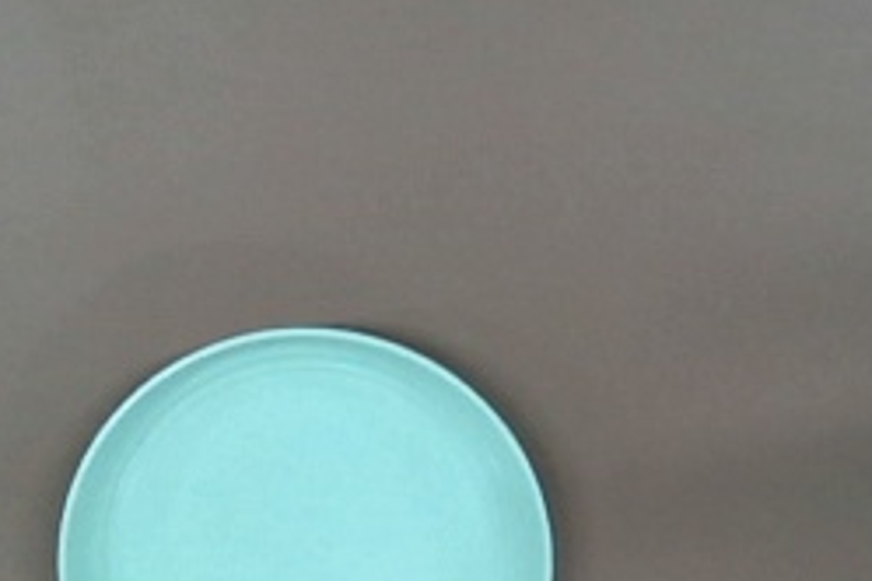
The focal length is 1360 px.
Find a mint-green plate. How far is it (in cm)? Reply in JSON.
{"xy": [306, 523], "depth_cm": 56.3}
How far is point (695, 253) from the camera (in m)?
0.550
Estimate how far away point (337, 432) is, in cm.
55.7
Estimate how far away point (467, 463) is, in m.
0.556
